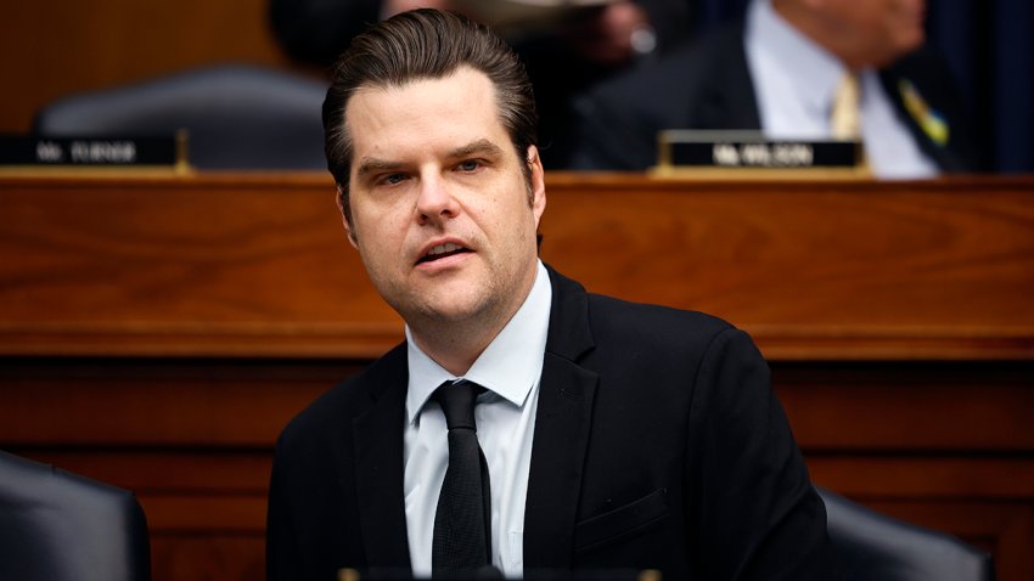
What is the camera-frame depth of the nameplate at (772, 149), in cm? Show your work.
Opposite edges: (657, 148), (862, 150)
Real size across the view: about 31.1 cm
Apparent size = sqrt((862 - 657)^2 + (150 - 148)^2) = 205 px
Focal length: about 2790 px
Distance from the camera = focal length * real size / apparent size = 2790 * 31.1 / 205 = 423.3 cm
